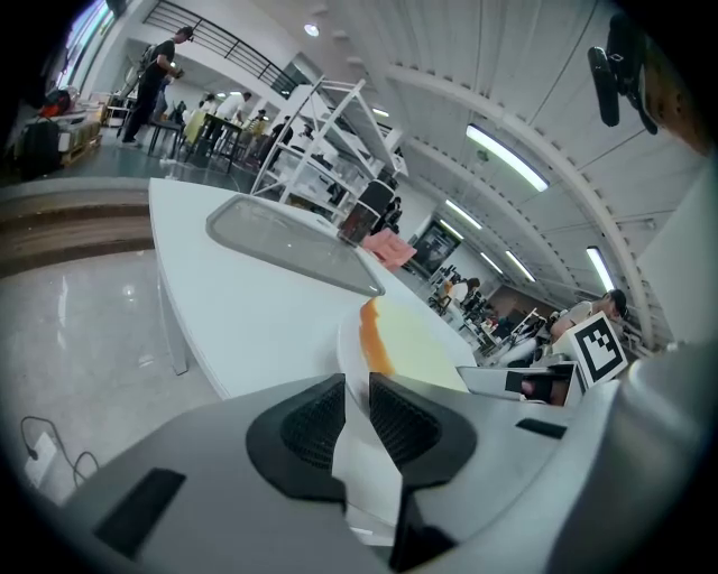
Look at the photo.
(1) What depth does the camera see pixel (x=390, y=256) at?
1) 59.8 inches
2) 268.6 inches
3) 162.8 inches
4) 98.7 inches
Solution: 4
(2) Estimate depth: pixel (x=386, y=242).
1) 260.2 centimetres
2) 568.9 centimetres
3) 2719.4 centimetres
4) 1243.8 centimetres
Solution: 1
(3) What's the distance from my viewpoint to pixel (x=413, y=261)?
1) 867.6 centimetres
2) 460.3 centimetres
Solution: 2
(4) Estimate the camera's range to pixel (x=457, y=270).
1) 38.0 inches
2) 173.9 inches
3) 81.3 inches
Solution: 2
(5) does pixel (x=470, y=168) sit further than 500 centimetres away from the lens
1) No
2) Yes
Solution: 1
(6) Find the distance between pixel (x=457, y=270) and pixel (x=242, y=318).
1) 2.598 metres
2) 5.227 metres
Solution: 2
